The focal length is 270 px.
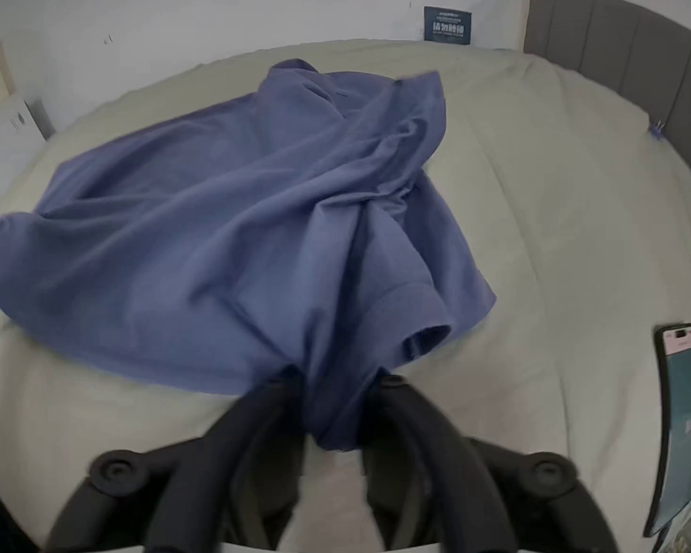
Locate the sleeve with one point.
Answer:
(418, 328)

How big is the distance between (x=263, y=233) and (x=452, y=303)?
0.11 m

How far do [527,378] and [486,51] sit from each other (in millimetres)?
840

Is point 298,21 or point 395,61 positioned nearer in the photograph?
point 395,61

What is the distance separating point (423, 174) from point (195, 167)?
0.647 feet

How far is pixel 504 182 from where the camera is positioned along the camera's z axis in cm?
18.1

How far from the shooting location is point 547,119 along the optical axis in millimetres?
237

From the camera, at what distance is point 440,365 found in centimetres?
12.2

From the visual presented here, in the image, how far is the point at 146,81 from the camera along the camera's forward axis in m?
0.68

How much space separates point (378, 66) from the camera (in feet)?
1.16

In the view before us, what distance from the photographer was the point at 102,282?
141mm

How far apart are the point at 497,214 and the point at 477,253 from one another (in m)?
0.04

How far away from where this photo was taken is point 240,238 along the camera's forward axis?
14.0 cm

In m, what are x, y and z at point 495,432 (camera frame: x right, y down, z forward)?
(0.071, 0.075, 0.102)

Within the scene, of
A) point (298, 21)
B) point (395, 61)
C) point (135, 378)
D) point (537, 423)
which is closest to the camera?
point (537, 423)

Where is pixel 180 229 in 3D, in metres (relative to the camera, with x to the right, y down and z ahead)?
(-0.110, -0.030, 0.155)

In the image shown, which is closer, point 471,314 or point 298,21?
point 471,314

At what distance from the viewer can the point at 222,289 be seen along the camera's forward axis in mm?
137
